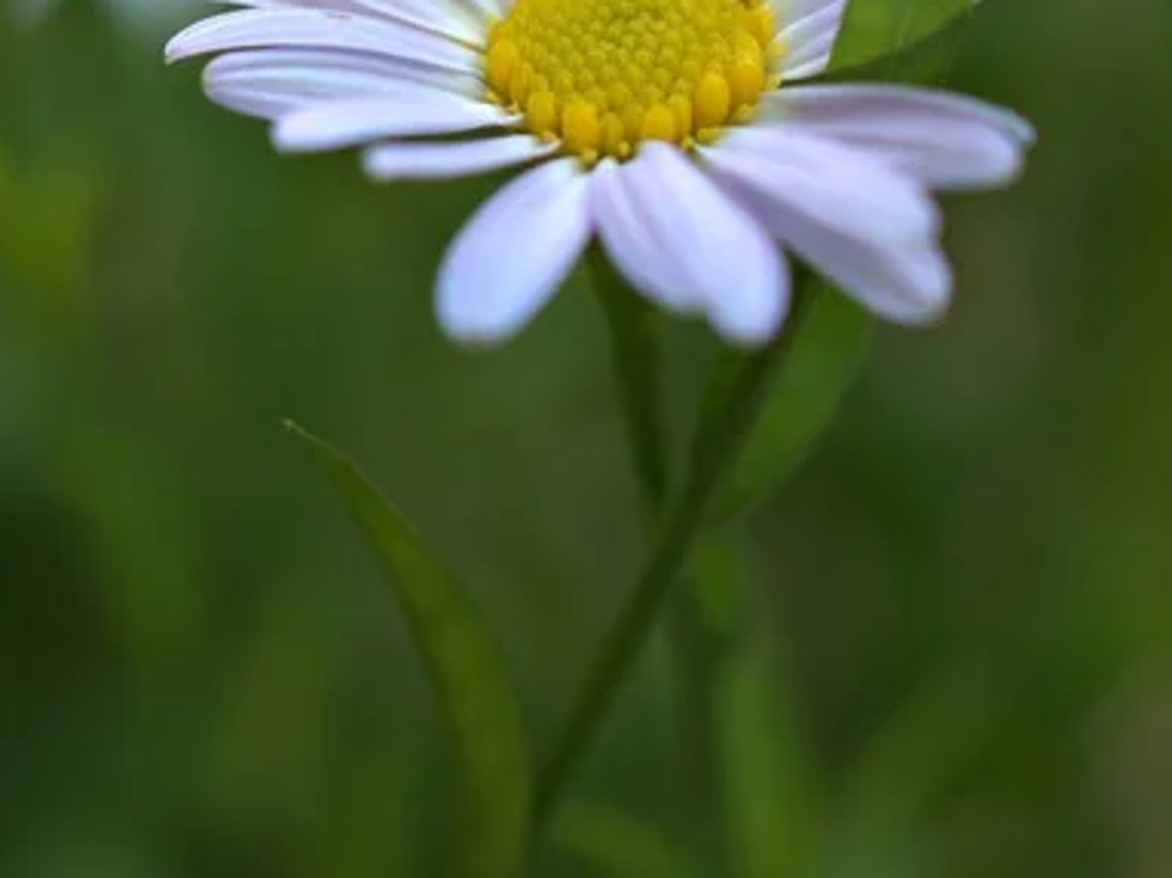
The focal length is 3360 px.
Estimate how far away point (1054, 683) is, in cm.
17.3
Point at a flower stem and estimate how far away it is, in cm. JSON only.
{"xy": [690, 668], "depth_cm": 12.6}
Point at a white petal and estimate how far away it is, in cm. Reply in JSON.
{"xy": [319, 38], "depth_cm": 10.6}
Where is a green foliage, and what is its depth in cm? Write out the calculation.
Location: (454, 686)
Edges: (289, 423), (515, 876)
Span in the image = sqrt((515 - 289)^2 + (876 - 423)^2) = 506 px
Actual span ≈ 1.7 cm
Depth = focal length * actual span / span in the image = 3360 * 1.7 / 506 = 11.3 cm
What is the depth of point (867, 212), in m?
0.10
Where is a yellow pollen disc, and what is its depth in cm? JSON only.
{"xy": [631, 53], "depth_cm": 11.0}
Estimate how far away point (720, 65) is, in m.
0.11
